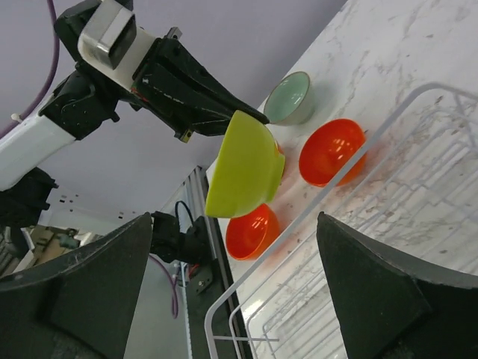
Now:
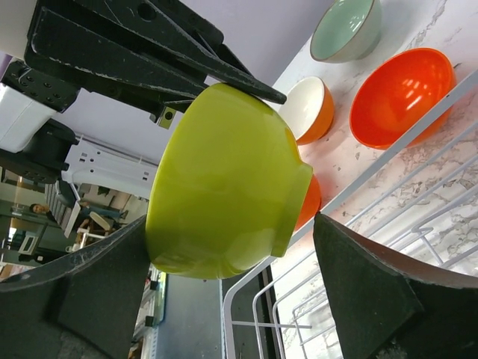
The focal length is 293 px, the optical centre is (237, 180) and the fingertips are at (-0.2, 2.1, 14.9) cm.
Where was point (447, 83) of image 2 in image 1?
[361, 142]
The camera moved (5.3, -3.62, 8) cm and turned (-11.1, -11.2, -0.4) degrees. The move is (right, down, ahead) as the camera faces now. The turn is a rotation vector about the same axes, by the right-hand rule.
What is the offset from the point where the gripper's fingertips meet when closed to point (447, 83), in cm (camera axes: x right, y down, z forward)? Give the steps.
Match in image 1: (361, 142)
Lens distortion: small
With the camera's turn undone = (361, 142) rotated by (11.1, 11.2, 0.4) degrees = (445, 75)
Disparity in y = 75 - 83 = -8 px, too small to triangulate
Depth by eye ≈ 27.5 cm
Right of the camera ≈ 19.9 cm
Down from the camera ≈ -9.2 cm
Offset = (right, down, depth) - fingertips = (19.9, -9.2, 27.5) - (-0.2, 2.1, 14.9) = (20.1, -11.3, 12.6) cm
Between the fingers? no
